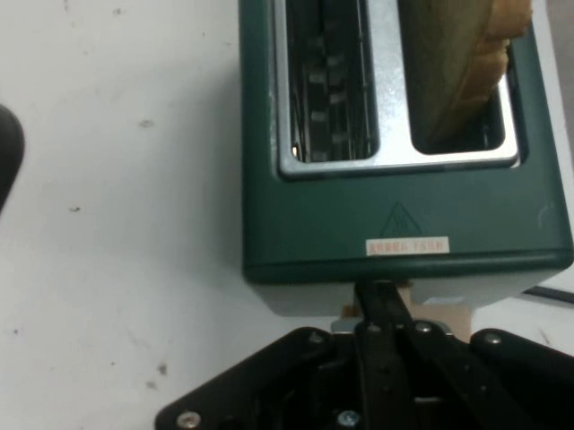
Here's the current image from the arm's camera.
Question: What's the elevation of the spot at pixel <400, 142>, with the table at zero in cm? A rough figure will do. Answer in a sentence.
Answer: Relative to the table, the height of the spot at pixel <400, 142> is 16 cm.

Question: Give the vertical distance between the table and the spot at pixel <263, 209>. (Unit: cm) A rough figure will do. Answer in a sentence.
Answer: The spot at pixel <263, 209> is 16 cm above the table.

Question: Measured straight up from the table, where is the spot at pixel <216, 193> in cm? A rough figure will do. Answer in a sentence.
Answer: The spot at pixel <216, 193> is 0 cm above the table.

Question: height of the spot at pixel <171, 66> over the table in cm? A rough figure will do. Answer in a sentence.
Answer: Measured up from the table, the spot at pixel <171, 66> is at 0 cm.

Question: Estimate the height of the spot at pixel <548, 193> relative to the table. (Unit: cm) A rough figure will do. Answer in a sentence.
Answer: The spot at pixel <548, 193> is 16 cm above the table.

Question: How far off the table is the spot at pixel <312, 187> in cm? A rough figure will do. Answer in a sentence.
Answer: The spot at pixel <312, 187> is 16 cm above the table.

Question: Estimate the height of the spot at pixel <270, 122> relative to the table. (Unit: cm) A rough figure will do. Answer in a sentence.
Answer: The spot at pixel <270, 122> is 16 cm above the table.

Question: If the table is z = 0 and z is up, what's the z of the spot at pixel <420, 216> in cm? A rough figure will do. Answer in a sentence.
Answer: Measured up from the table, the spot at pixel <420, 216> is at 16 cm.

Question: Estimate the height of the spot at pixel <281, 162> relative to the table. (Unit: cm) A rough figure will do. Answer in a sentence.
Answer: Measured up from the table, the spot at pixel <281, 162> is at 16 cm.

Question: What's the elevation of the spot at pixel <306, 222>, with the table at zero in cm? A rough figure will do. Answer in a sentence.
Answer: The spot at pixel <306, 222> is 16 cm above the table.

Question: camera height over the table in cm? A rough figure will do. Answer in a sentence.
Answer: The camera is 36 cm above the table.

